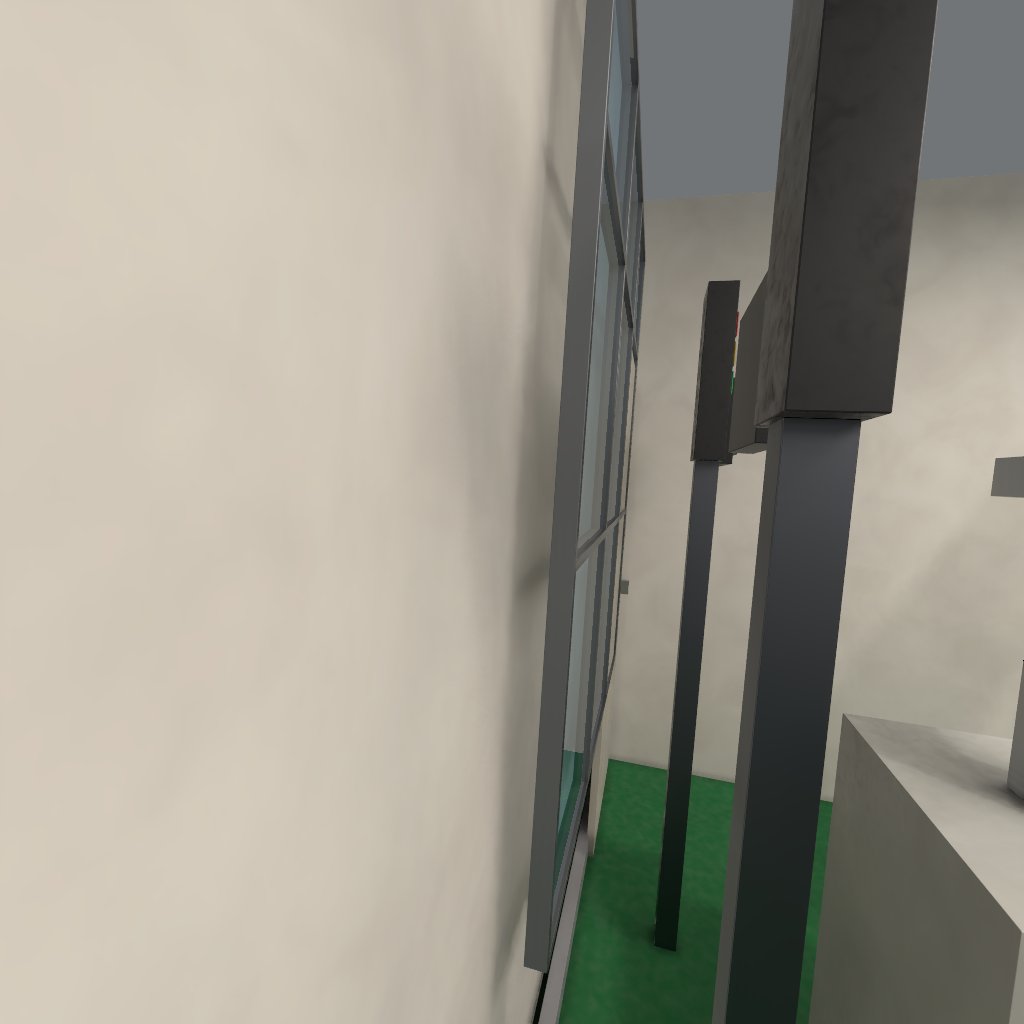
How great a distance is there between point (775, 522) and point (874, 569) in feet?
9.267

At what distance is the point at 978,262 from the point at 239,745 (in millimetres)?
3734

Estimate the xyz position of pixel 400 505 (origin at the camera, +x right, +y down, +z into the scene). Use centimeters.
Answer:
(-11.1, -0.6, 52.1)

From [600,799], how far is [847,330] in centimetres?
273.2

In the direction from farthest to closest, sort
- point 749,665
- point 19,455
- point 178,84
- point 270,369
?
point 749,665 → point 270,369 → point 178,84 → point 19,455

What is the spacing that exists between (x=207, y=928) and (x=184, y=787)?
102 mm

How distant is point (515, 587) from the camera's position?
3.319ft

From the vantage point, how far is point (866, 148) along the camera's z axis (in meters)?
0.523

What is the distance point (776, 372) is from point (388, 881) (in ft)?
2.344

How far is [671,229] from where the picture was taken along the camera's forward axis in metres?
3.032

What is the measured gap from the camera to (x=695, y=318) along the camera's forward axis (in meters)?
3.026

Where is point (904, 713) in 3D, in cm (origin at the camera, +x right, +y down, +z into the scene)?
(215.2, 110.5, 286.5)

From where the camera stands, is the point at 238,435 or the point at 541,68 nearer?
the point at 238,435

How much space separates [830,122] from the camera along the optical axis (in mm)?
530

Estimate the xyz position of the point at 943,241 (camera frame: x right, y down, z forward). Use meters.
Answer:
(2.226, -1.395, 2.695)

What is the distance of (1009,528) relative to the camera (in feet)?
8.834

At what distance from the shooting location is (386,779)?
538mm

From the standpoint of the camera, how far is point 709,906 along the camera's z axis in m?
2.197

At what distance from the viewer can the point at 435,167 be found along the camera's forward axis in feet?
1.768

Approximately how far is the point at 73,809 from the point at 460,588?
0.492 m

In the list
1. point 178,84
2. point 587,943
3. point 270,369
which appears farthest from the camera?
point 587,943

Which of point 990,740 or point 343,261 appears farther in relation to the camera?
point 990,740

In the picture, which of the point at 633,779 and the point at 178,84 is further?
the point at 633,779
